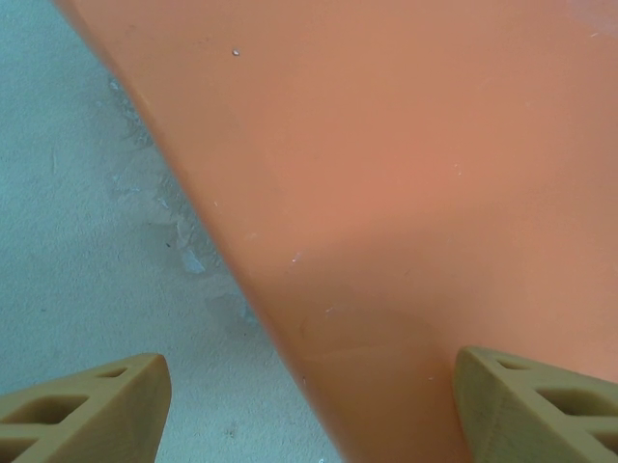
Q1. I'd like to know the distance between the orange paper at x=406, y=192 and the point at x=248, y=406.
[a] 11.0 cm
[b] 22.4 cm
[c] 15.7 cm
[d] 7.7 cm
A1. [a] 11.0 cm

Q2. I need to know which is nearer the camera, the point at x=293, y=385 or the orange paper at x=406, y=192.
[a] the point at x=293, y=385
[b] the orange paper at x=406, y=192
A2. [b] the orange paper at x=406, y=192

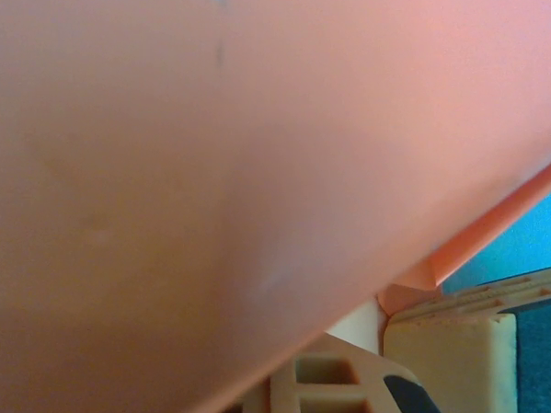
Q3. I'd like to know the distance between the point at x=500, y=338 and the point at x=550, y=344.
A3. 0.9 cm

Q4. I need to know which is nearer the camera, the point at x=550, y=344 or the point at x=409, y=310.
[a] the point at x=550, y=344
[b] the point at x=409, y=310
A4. [a] the point at x=550, y=344

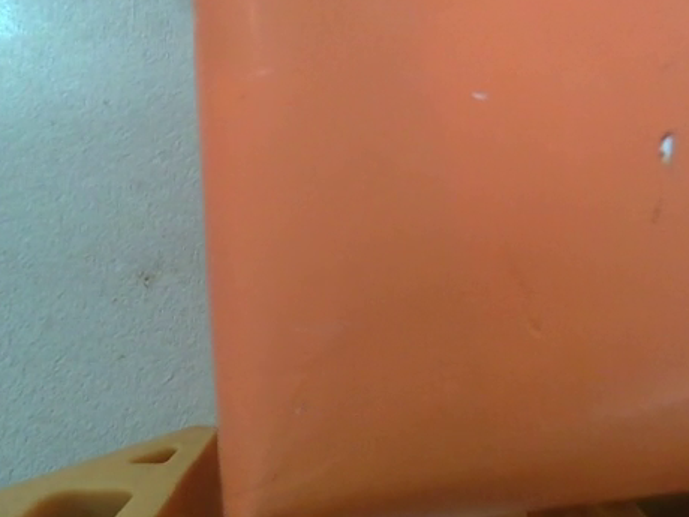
Q5. I'd like to know the distance between the paper at x=493, y=179 and the point at x=186, y=447.
[a] 11.2 cm
[b] 21.8 cm
[c] 5.8 cm
A5. [c] 5.8 cm

Q6. I need to know which is nearer the camera, the point at x=186, y=447 or the point at x=601, y=90.
[a] the point at x=601, y=90
[b] the point at x=186, y=447
A6. [a] the point at x=601, y=90

